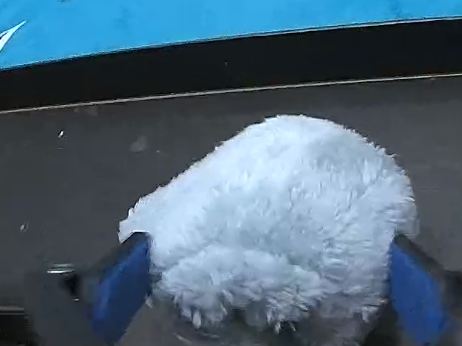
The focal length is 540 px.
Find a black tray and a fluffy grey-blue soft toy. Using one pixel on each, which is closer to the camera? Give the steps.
Black tray: at (8, 171), depth ≈ 26.6 cm
Fluffy grey-blue soft toy: at (272, 239), depth ≈ 11.6 cm
Comparison: 11.6 < 26.6
Answer: fluffy grey-blue soft toy
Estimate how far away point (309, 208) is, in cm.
11.8
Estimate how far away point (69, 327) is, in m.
0.07
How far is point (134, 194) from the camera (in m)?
0.23
